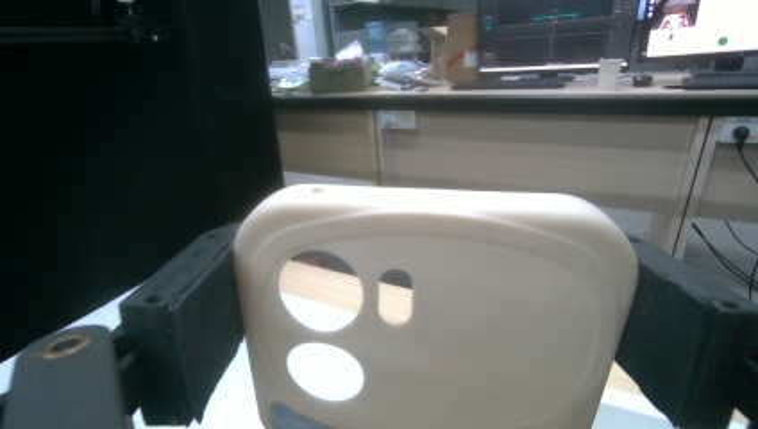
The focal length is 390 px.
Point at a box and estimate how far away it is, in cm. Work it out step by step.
Pixel: (453, 38)
Edges: (431, 48), (476, 48)
Apparent size = 476 − 431 = 45 px
Physical size ≈ 20.5 cm
Distance = focal length × physical size / apparent size = 390 × 20.5 / 45 = 177.7 cm
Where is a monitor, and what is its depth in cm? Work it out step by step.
Pixel: (544, 36)
Edges: (480, 39), (631, 39)
Apparent size = 631 − 480 = 151 px
Physical size ≈ 59.6 cm
Distance = focal length × physical size / apparent size = 390 × 59.6 / 151 = 153.9 cm
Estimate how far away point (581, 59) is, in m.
1.627
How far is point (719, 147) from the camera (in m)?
1.221
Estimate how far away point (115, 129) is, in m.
1.158
